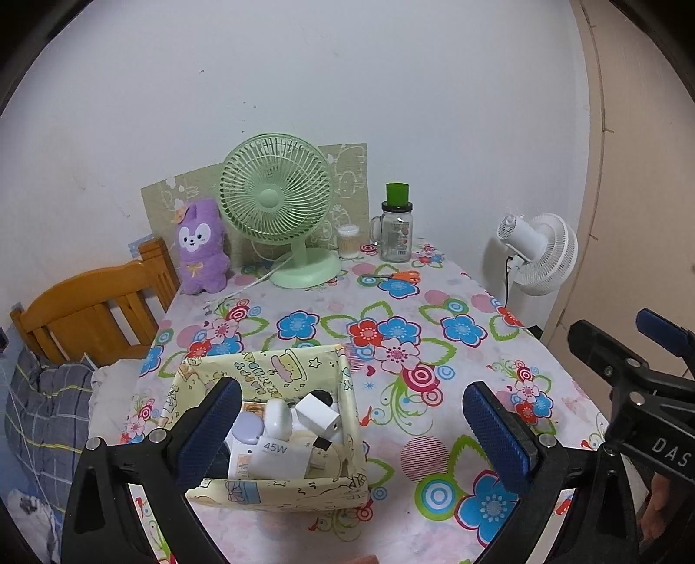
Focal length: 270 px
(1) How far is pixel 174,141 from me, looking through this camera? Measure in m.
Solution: About 0.45 meters from the camera.
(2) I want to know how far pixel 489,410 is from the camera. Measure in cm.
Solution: About 8 centimeters.
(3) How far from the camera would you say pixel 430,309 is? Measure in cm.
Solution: I'd estimate 48 centimeters.
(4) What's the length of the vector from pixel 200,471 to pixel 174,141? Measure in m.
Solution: About 0.69 meters, straight-line.
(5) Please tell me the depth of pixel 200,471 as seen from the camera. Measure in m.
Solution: Somewhere near 0.07 meters.
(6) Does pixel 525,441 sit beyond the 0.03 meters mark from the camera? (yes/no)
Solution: Yes
